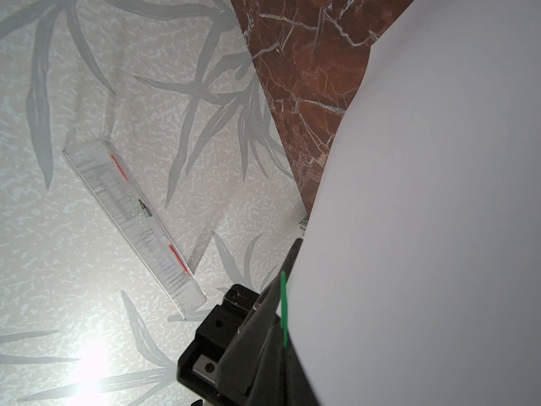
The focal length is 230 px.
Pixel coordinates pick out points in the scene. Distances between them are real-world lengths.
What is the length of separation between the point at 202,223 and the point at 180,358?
18.16 inches

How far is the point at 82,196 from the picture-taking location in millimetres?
466

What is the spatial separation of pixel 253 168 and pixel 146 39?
13.08 inches

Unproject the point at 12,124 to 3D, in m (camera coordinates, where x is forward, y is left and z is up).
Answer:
(0.402, 0.424, 0.121)

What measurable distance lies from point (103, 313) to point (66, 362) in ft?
0.375

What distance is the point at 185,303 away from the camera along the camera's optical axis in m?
0.613

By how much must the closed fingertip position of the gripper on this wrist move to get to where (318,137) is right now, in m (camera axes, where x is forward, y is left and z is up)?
(0.354, -0.090, 0.171)

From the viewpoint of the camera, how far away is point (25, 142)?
413 mm

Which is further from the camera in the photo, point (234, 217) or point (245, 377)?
point (234, 217)

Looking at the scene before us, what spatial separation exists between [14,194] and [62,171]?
2.98 inches

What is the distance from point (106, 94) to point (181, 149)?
6.12 inches

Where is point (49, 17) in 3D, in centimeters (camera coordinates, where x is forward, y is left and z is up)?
(39.5, 35.9, 28.3)

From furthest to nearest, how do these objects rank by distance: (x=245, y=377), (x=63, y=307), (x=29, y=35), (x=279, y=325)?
(x=63, y=307)
(x=29, y=35)
(x=245, y=377)
(x=279, y=325)

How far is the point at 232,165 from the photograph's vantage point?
600 mm

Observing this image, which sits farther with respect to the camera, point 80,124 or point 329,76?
point 80,124

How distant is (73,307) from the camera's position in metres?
0.498

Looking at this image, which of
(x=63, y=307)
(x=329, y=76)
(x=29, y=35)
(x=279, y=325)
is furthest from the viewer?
(x=63, y=307)

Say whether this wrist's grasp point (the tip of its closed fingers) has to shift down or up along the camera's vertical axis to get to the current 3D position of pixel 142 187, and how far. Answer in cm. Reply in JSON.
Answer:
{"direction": "up", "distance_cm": 8.3}

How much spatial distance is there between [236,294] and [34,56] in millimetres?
507

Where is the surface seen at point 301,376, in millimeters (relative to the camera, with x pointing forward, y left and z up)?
(66, -9, -47)

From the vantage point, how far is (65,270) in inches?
18.79

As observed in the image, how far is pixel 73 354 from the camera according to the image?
51.5cm

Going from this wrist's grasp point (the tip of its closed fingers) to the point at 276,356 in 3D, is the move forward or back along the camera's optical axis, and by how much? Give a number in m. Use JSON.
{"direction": "back", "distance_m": 0.021}

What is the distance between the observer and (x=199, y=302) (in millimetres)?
631

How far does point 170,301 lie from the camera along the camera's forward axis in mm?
597

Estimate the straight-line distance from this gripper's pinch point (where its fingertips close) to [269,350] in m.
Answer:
0.020

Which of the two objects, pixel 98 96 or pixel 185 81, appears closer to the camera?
pixel 98 96
